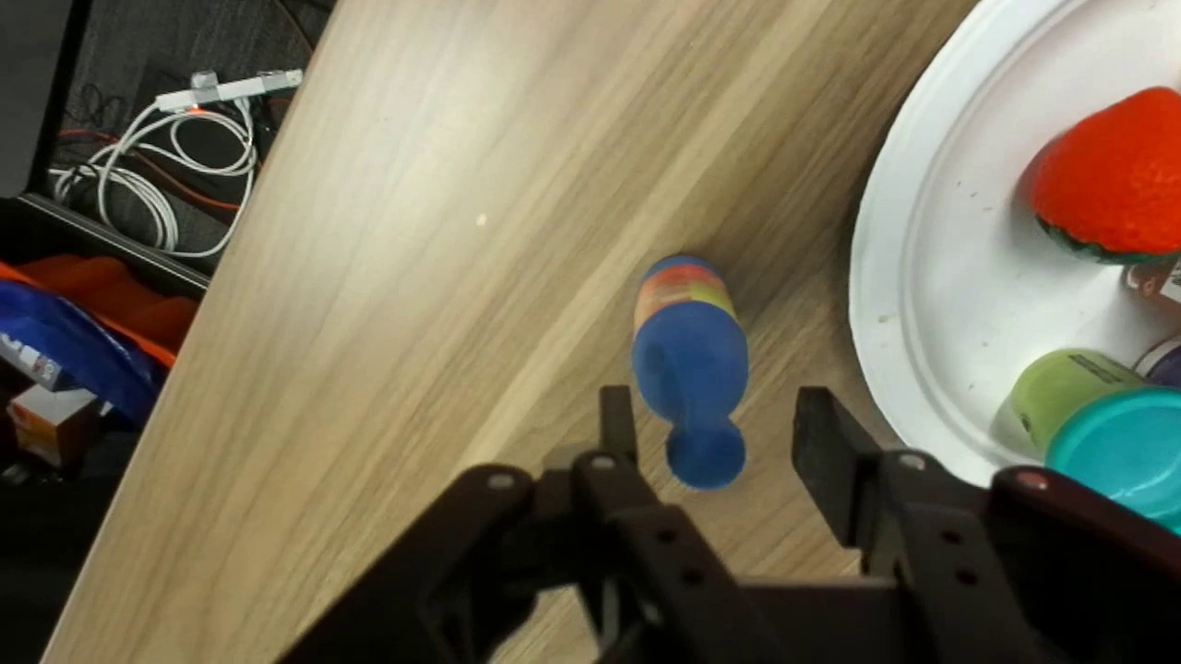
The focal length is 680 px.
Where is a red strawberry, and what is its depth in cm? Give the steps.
Pixel: (1111, 175)
Endpoints: (1098, 112), (1098, 259)
Apparent span = 259 − 112 = 147 px
Physical span ≈ 4.3 cm
Depth = focal length × physical span / apparent span = 680 × 4.3 / 147 = 19.9 cm
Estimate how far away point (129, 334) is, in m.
1.11
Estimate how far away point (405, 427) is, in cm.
27.9
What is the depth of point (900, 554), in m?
0.10
